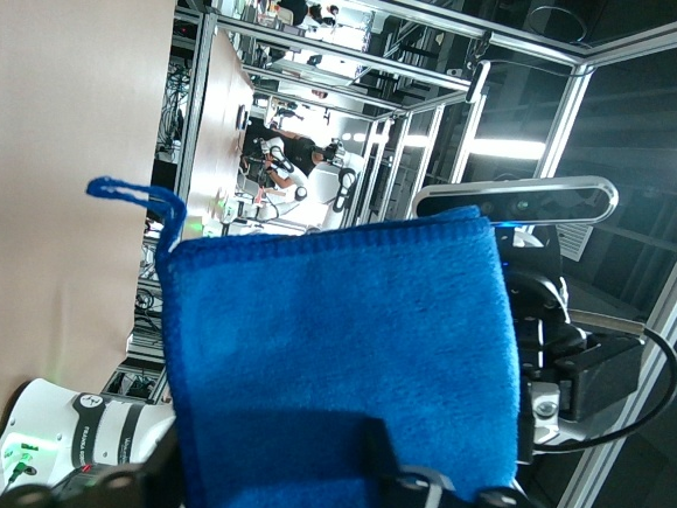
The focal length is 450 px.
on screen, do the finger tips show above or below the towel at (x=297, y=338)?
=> below
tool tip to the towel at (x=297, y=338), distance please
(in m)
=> 0.054
